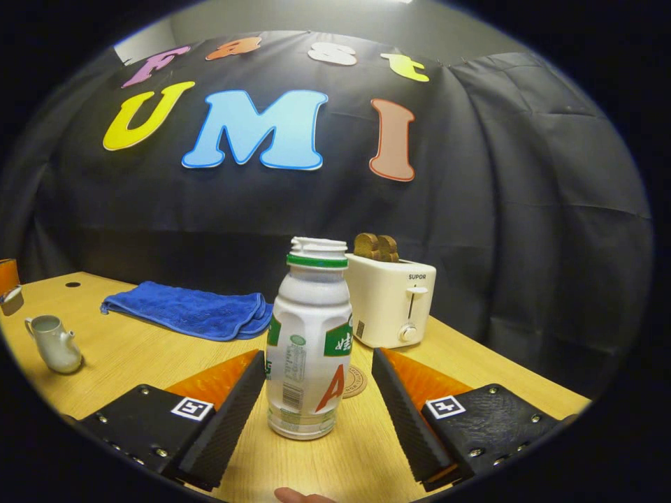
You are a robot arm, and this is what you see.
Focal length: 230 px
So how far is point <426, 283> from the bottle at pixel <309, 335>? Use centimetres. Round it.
~27 cm
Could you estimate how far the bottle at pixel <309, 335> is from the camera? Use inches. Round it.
5 in from the camera.
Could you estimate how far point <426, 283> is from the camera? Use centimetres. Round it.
Roughly 34 cm.
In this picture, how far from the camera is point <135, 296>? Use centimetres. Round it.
Roughly 31 cm.
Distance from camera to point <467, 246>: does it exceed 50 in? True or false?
False.
